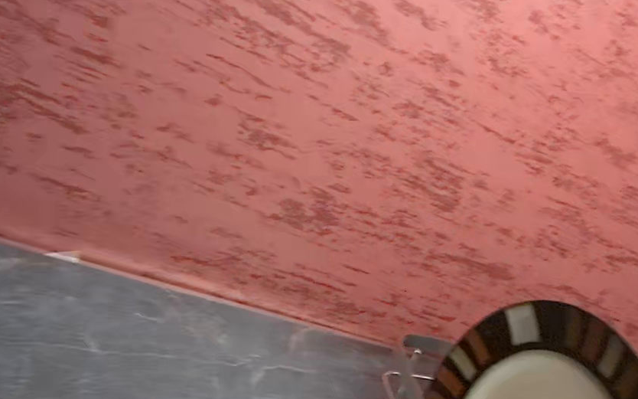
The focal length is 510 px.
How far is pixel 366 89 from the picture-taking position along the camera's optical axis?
0.52 m

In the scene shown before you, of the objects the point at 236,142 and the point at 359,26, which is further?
the point at 236,142

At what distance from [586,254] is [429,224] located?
0.764ft

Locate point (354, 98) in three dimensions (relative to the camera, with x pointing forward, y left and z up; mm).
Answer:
(526, -40, 98)

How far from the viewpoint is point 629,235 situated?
638 millimetres

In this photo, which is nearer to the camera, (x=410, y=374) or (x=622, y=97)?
(x=410, y=374)

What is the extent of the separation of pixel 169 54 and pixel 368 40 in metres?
0.18

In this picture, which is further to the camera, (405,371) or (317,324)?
(317,324)

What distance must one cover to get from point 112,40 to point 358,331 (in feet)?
1.34

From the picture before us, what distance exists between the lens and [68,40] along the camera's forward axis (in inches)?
19.30

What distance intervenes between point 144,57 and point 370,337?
1.311 ft

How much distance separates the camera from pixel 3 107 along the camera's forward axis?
0.51 m

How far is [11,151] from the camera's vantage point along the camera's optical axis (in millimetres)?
533

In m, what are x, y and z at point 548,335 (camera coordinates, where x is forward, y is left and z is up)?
(0.380, -0.177, -0.097)

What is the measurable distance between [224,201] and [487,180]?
0.957 ft

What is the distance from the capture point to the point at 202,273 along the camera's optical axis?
1.996 feet

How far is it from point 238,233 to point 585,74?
419mm

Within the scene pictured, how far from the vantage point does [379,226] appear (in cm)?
59.7

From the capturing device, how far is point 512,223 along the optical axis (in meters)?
0.61

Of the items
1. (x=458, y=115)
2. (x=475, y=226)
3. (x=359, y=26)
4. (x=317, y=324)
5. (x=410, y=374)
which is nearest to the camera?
(x=410, y=374)

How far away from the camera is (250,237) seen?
23.31 inches

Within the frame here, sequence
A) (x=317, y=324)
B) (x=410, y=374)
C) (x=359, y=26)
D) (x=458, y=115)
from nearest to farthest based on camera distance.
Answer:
(x=410, y=374)
(x=359, y=26)
(x=458, y=115)
(x=317, y=324)

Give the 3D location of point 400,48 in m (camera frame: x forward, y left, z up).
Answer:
(0.505, -0.085, 0.143)
